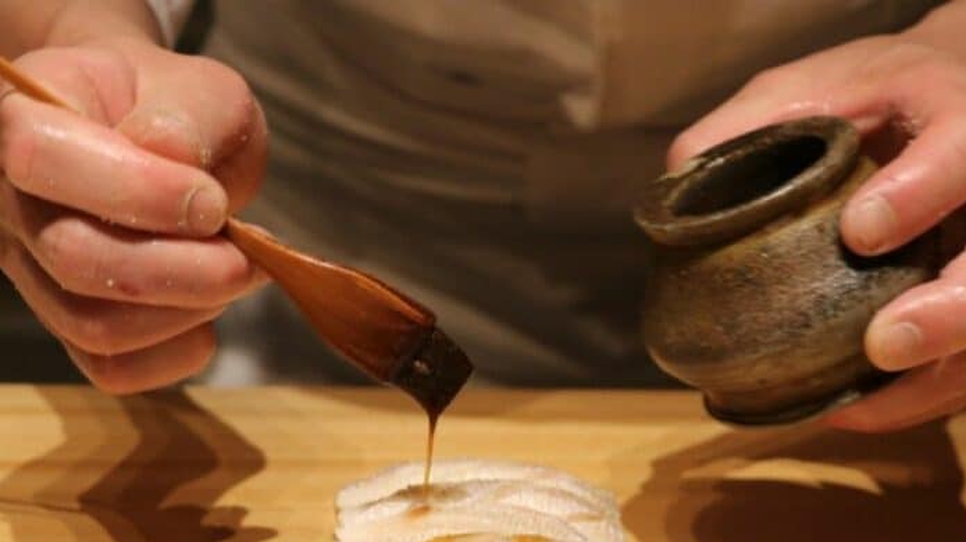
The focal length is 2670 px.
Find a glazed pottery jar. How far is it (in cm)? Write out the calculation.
Position in the image: (769, 274)
Endpoints: (763, 421), (780, 122)
Apparent size = √((780 - 763)² + (421 - 122)²) = 299 px
Actual size ≈ 7.4 cm
Distance = focal length · actual size / apparent size = 2670 · 7.4 / 299 = 66.1 cm
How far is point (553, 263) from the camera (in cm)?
91.4
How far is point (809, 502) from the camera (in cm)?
74.8
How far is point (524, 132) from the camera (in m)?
0.866
